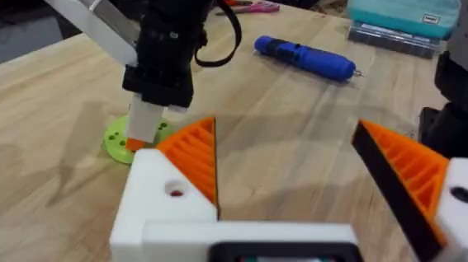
width of the blue screwdriver?

Roughly 1.7 inches

What is the length of the blue screwdriver at its widest or tallest, whichever is longer?

Roughly 9.0 inches

Camera distance of the teal case?

Roughly 27.1 inches

I'd like to know the distance between the teal case at x=411, y=7 and the blue screwdriver at x=323, y=63.

Roughly 12.3 inches

